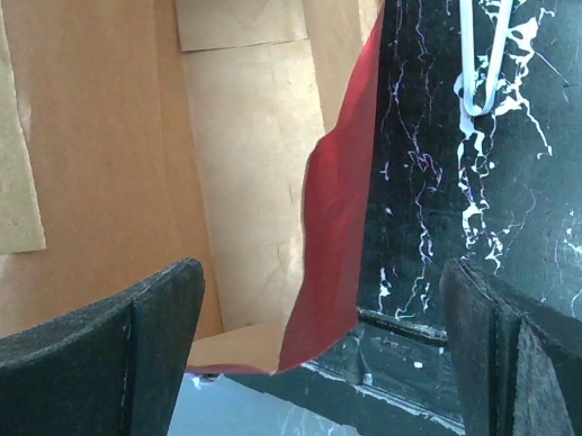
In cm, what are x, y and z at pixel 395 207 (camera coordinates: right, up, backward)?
(9.1, 0.9, -41.4)

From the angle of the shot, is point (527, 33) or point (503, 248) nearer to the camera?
point (527, 33)

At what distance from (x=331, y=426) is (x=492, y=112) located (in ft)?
1.146

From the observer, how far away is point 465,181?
1.216 ft

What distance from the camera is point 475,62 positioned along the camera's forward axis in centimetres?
34.9

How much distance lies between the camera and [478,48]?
346 mm

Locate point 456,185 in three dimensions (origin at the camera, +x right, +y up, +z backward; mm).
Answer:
(132, 26, -376)

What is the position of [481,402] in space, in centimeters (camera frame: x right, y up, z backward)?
(4.3, -4.2, -10.6)

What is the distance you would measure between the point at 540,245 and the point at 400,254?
119mm

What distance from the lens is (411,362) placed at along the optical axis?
1.418ft

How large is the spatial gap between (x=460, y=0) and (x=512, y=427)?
340 millimetres

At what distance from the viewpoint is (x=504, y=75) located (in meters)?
0.338

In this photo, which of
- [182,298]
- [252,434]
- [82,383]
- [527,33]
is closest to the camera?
[82,383]

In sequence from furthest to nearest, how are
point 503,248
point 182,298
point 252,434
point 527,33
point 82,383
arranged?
1. point 252,434
2. point 503,248
3. point 527,33
4. point 182,298
5. point 82,383

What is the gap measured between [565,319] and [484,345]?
0.019 m

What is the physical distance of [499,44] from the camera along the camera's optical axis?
332 mm

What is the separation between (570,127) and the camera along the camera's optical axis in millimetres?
316

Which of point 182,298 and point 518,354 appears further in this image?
point 182,298

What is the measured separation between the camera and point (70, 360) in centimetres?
8.2

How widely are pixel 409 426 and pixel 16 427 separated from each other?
0.433m

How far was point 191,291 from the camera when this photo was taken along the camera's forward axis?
145mm

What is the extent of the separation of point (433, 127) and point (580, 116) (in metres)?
0.108

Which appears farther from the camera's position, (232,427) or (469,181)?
(232,427)
